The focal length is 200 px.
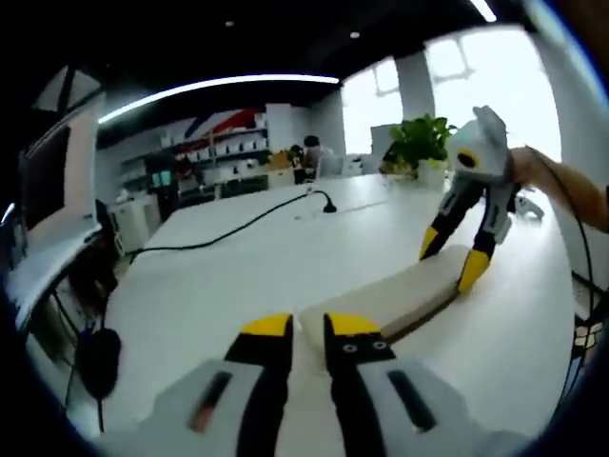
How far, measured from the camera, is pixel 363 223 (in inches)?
17.26

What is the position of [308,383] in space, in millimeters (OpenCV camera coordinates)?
(-1, 121, 119)

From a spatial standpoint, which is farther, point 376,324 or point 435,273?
point 435,273

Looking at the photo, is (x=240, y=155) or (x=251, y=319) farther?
(x=240, y=155)

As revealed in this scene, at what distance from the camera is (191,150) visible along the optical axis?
3885mm

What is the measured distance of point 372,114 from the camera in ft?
10.15

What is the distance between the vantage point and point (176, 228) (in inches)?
21.79

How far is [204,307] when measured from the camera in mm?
210

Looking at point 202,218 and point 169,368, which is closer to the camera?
point 169,368

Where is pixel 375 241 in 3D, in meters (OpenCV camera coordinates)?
(0.118, 0.027, 0.346)

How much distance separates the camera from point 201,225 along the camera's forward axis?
552 millimetres

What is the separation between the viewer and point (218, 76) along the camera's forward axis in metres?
2.59

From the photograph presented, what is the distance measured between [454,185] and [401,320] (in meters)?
0.19

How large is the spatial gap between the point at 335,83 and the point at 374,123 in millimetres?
1557

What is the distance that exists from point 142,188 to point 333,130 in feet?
15.20

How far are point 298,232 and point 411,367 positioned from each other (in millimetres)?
379

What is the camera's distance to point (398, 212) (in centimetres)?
48.6

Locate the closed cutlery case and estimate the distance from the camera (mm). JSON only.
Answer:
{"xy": [404, 295], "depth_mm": 163}
